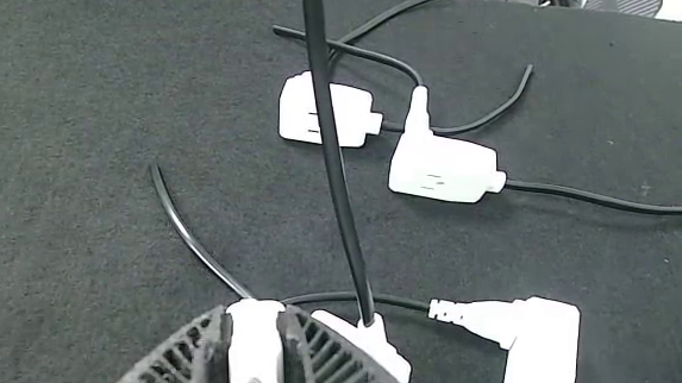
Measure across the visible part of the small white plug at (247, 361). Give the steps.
Real span ≈ 1.3 cm
Opposite edges: (227, 361), (283, 361)
Span in pixels = 283 − 227 = 56 px
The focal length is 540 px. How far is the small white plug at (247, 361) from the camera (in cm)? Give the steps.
Depth = focal length × real span / span in pixels = 540 × 1.3 / 56 = 12.5 cm
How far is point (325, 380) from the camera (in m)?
0.107
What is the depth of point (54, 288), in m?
0.248
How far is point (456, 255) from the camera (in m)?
0.259
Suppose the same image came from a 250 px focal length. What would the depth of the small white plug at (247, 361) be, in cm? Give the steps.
Depth = focal length × real span / span in pixels = 250 × 1.3 / 56 = 5.8 cm
